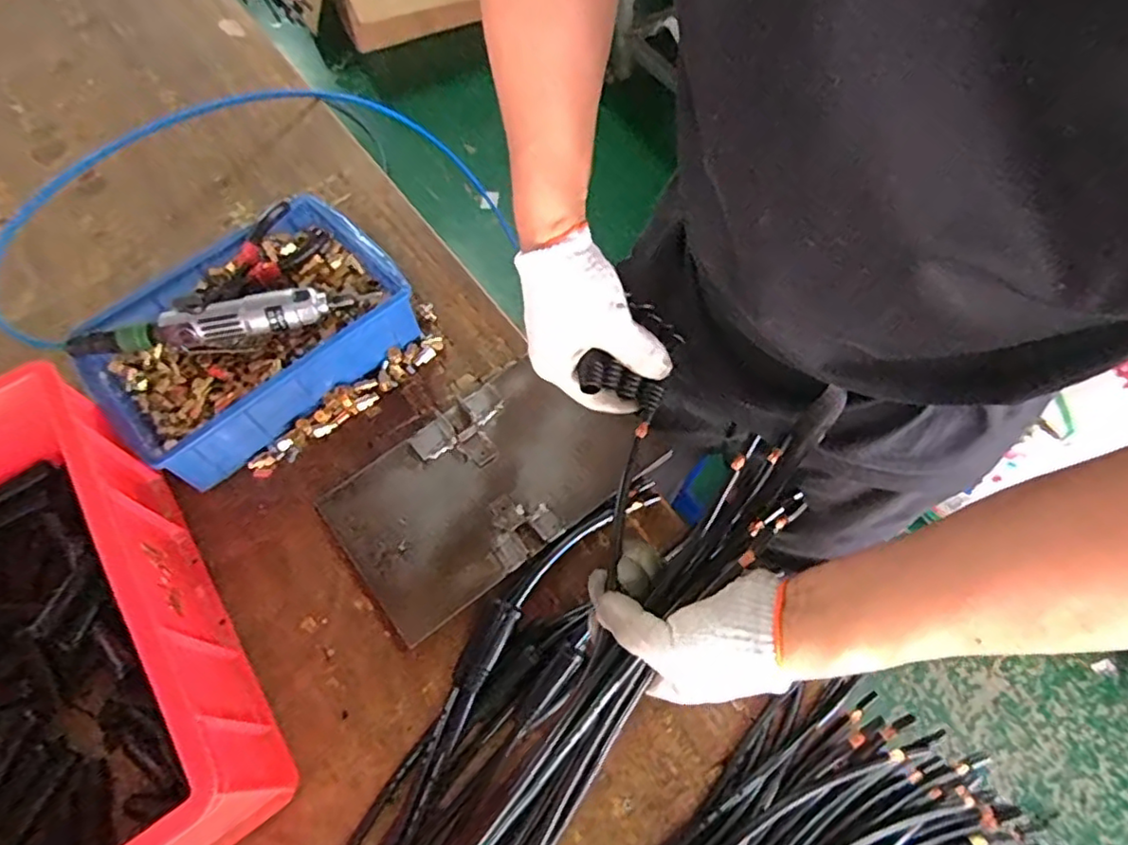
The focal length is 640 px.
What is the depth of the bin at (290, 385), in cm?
66.0
